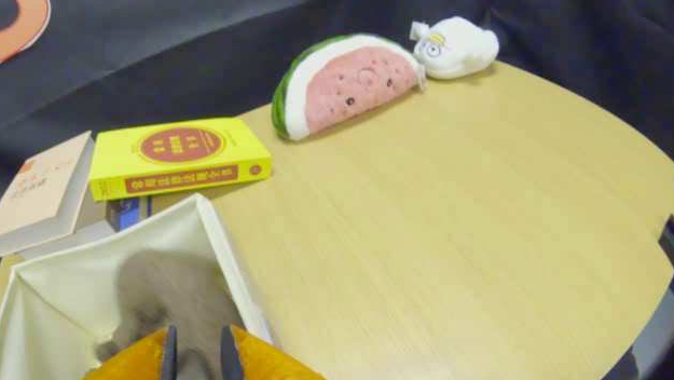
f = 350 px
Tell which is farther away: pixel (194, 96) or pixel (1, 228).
Pixel (194, 96)
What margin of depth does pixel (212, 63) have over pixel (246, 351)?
59.1 centimetres
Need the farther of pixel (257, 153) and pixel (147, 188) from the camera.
Pixel (257, 153)
